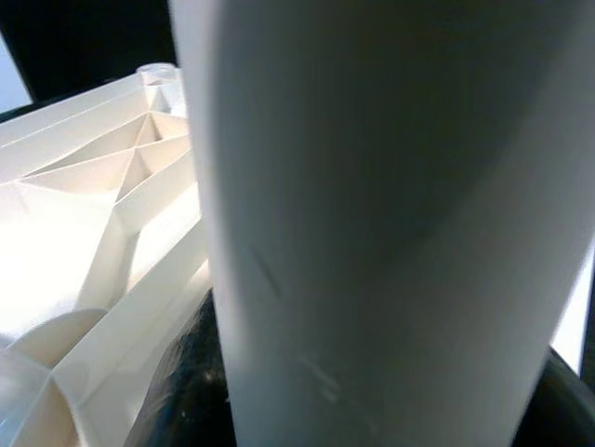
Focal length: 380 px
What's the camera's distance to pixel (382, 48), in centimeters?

Approximately 4.1 cm.

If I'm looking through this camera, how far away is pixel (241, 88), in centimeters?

Approximately 4.6 cm.

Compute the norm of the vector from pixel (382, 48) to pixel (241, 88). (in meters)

Approximately 0.017 m.

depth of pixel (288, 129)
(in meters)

Approximately 0.045 m.

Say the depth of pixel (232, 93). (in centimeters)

Approximately 4.7 cm.

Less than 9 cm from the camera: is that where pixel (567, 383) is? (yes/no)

Yes.

